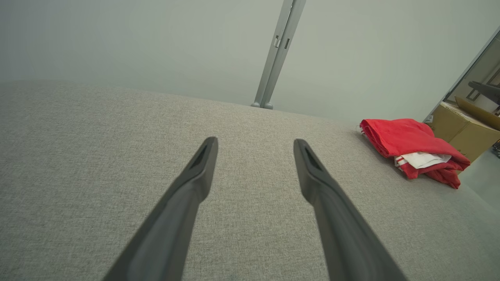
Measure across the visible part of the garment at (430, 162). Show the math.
True span ~ 22.0 cm
Opposite edges: (379, 119), (459, 186)
Apparent span = sqrt((459 - 379)**2 + (186 - 119)**2) = 104 px
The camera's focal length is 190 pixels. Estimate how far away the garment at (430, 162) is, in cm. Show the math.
Distance from the camera = focal length * true span / apparent span = 190 * 22.0 / 104 = 40.2 cm
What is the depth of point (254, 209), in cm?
22.6
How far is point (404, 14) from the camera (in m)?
0.705
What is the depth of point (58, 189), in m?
0.183
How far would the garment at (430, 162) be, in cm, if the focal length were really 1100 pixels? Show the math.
Distance from the camera = focal length * true span / apparent span = 1100 * 22.0 / 104 = 232.7 cm
